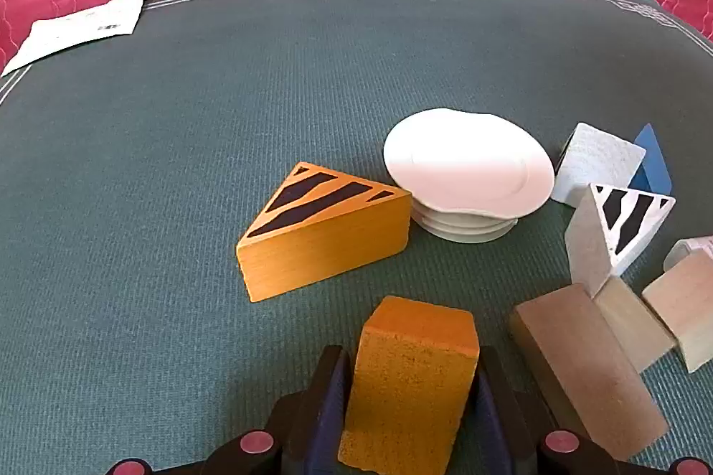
Estimate how far from the lens the white paper slip at [113, 19] is. Answer: 30.0 centimeters.
Does a 3 centimeters opening suffice to grasp the orange wooden block at [328, 222] across its width? Answer: No.
Estimate how far the white paper slip at [113, 19] lies from the orange wooden block at [328, 222] in the physical scene. Answer: 36.2 centimeters.
